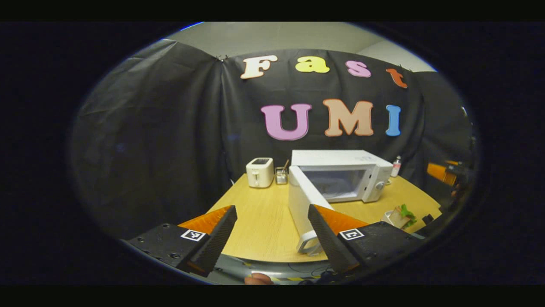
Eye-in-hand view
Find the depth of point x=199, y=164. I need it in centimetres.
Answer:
78.8 centimetres
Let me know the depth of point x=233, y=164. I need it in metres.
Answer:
1.023 metres
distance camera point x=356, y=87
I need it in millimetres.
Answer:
673 millimetres
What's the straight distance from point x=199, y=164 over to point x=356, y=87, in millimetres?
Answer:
1166 millimetres
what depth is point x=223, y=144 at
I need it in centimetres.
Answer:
98.1 centimetres
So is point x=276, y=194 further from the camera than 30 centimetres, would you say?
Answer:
yep
